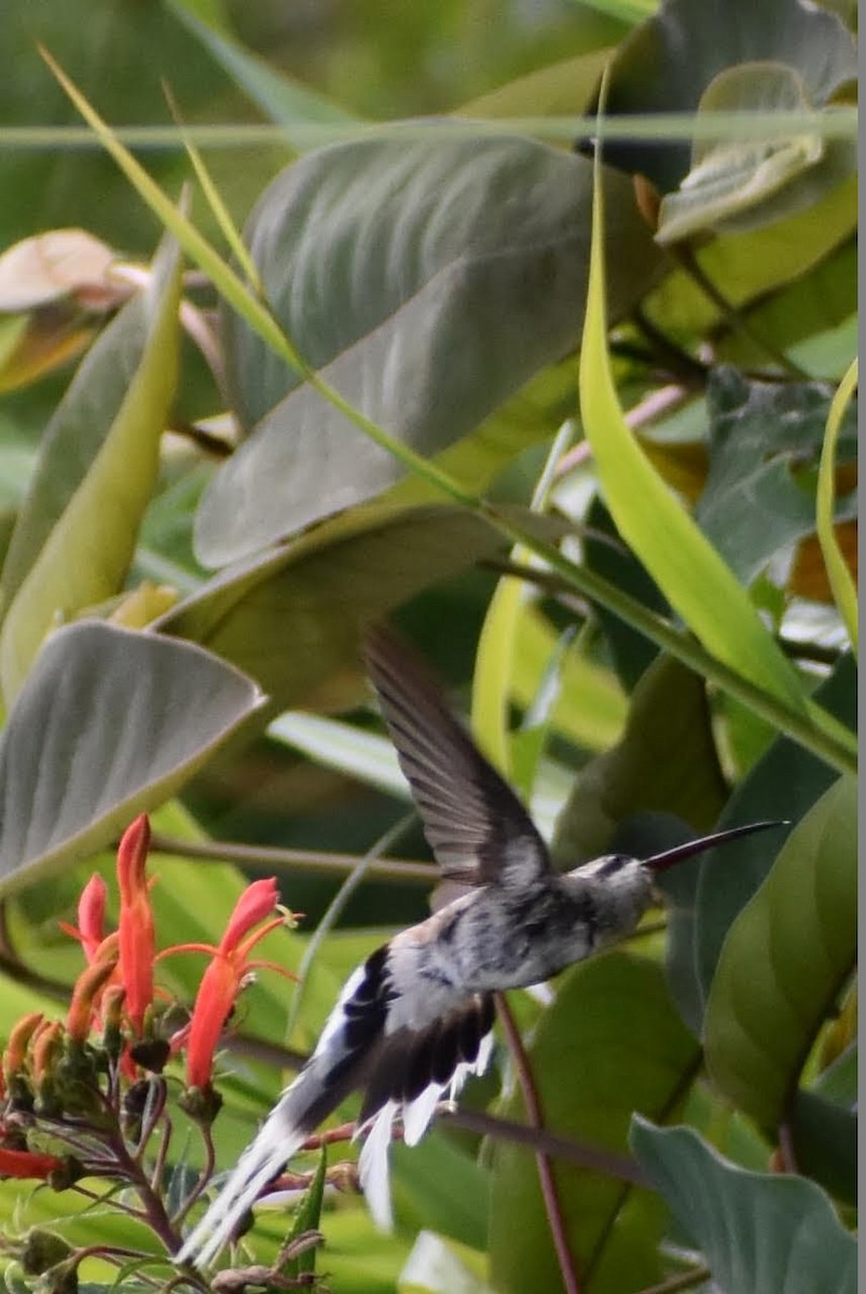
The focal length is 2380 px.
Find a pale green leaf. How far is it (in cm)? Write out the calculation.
Pixel: (670, 517)
Endpoints: (595, 190), (797, 711)
Apparent span = sqrt((797 - 595)^2 + (711 - 190)^2) = 559 px
Actual span ≈ 10.5 cm
Distance = focal length * actual span / apparent span = 2380 * 10.5 / 559 = 44.7 cm
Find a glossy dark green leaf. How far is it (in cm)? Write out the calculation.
Pixel: (402, 312)
Endpoints: (197, 533), (569, 156)
Apparent span = sqrt((569 - 197)^2 + (533 - 156)^2) = 530 px
Actual span ≈ 11.9 cm
Distance = focal length * actual span / apparent span = 2380 * 11.9 / 530 = 53.4 cm
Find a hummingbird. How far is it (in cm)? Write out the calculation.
Pixel: (438, 957)
Endpoints: (200, 1267), (516, 796)
Apparent span = sqrt((516 - 200)^2 + (1267 - 796)^2) = 567 px
Actual span ≈ 11.3 cm
Distance = focal length * actual span / apparent span = 2380 * 11.3 / 567 = 47.4 cm
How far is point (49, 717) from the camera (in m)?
0.53
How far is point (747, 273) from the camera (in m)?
0.58
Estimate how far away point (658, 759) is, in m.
0.54
